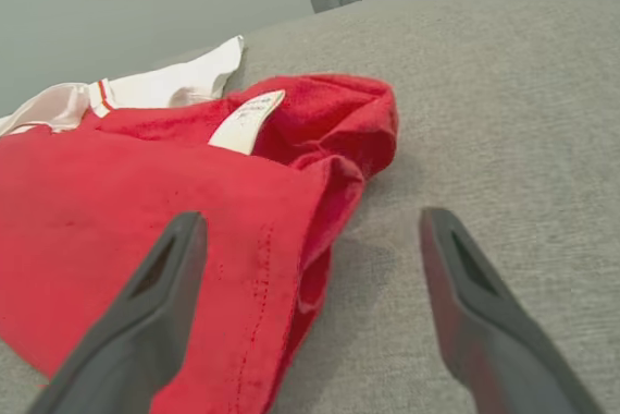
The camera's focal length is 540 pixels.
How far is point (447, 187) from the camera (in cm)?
22.0
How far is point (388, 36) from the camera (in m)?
0.34
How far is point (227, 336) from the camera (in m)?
0.18
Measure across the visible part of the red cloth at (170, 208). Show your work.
True size ≈ 17.3 cm
Opposite edges: (17, 351), (313, 76)
Size in pixels = sqrt((313 - 17)^2 + (351 - 76)^2) = 404 px
